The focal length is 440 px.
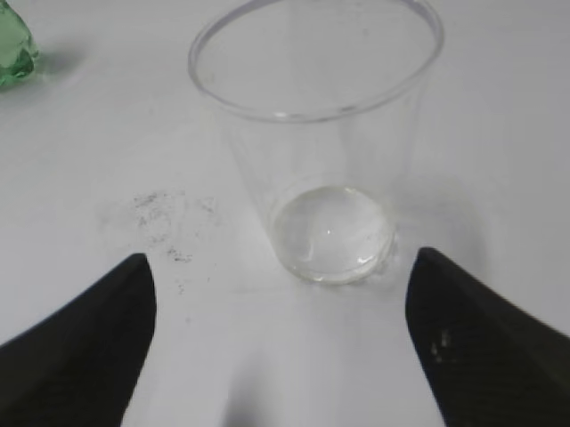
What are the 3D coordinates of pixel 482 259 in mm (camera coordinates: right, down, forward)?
(77, 25, 175)

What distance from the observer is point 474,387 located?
0.089 meters

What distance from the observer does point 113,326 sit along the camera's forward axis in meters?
0.093

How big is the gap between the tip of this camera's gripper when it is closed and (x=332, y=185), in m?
0.036

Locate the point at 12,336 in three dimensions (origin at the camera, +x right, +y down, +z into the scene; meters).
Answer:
(-0.112, 0.057, 0.179)

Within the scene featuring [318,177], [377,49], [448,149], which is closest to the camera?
[318,177]

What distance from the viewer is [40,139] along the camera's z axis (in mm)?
270

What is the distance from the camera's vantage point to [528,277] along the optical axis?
16.7cm

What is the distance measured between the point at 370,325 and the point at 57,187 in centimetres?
18.0

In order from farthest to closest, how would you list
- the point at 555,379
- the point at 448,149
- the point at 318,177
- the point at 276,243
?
the point at 448,149 > the point at 276,243 > the point at 318,177 > the point at 555,379

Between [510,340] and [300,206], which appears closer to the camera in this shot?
[510,340]

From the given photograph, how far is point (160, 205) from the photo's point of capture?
21.8cm

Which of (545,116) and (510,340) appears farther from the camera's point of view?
(545,116)

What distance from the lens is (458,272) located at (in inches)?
4.22

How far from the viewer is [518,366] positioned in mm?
74

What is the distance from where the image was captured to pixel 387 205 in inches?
7.83

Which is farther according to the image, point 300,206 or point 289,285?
point 289,285

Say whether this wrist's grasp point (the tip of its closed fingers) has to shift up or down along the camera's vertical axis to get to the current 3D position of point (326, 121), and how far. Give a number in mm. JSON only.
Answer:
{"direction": "up", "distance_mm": 45}

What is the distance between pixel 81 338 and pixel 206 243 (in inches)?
4.70

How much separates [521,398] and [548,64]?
23.7 cm

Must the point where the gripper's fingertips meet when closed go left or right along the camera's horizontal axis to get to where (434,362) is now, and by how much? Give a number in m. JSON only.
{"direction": "right", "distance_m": 0.037}

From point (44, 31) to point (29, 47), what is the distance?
0.211 feet

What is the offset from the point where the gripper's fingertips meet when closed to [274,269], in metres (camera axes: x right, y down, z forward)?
(-0.004, 0.005, 0.063)

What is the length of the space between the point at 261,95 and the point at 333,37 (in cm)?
3.5

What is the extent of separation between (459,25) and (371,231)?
18.3cm

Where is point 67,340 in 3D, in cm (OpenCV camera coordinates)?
(-3.8, 2.5, 7.7)

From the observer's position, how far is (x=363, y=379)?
0.491 ft
